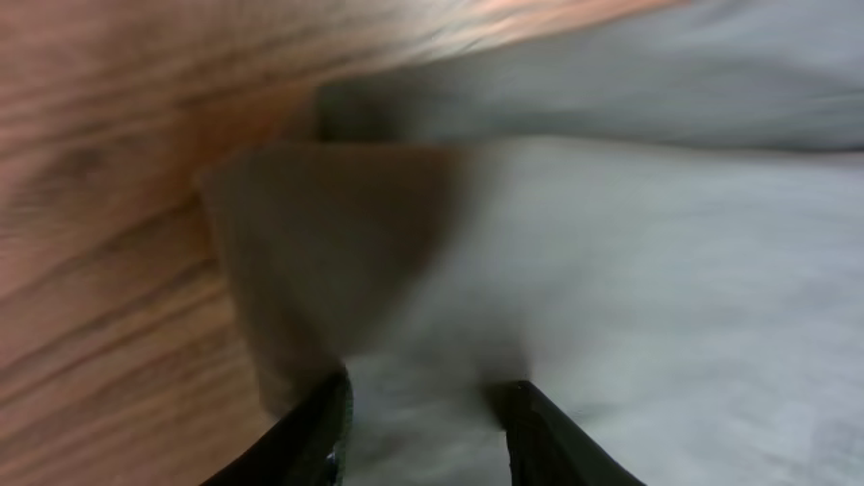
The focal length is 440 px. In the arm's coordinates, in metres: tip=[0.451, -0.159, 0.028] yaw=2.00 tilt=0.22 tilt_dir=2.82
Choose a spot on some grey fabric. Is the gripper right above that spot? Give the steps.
Grey fabric: pixel (718, 73)
Spot straight below the gripper: (416, 339)
Error right in the picture ≈ 0.078 m
Error up in the picture ≈ 0.071 m
Picture right, in the arm's axes = (cos(yaw), sin(yaw)) = (cos(2.00), sin(2.00)) = (-0.416, 0.909)
Picture up, in the arm's axes = (-sin(yaw), cos(yaw)) = (-0.909, -0.416)
Move = error right · picture right + error up · picture up = 0.078 · (-0.416, 0.909) + 0.071 · (-0.909, -0.416) = (-0.097, 0.041) m
Goal = tip + move = (0.451, -0.159) + (-0.097, 0.041) = (0.354, -0.118) m
Length of the move = √((-0.097)² + 0.041²) = 0.105 m
Lined up (within 0.02 m)? 0.105 ≥ 0.02, so no
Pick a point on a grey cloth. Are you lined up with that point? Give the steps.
Grey cloth: pixel (618, 270)
Spot straight below the gripper: (416, 339)
Error right in the picture ≈ 0.058 m
Error up in the picture ≈ 0.018 m
Picture right, in the arm's axes = (cos(yaw), sin(yaw)) = (cos(2.00), sin(2.00)) = (-0.416, 0.909)
Picture up, in the arm's axes = (-sin(yaw), cos(yaw)) = (-0.909, -0.416)
Move = error right · picture right + error up · picture up = 0.058 · (-0.416, 0.909) + 0.018 · (-0.909, -0.416) = (-0.040, 0.045) m
Goal = tip + move = (0.451, -0.159) + (-0.040, 0.045) = (0.411, -0.114) m
Length of the move = √((-0.040)² + 0.045²) = 0.060 m
Lined up (within 0.02 m)? 0.060 ≥ 0.02, so no
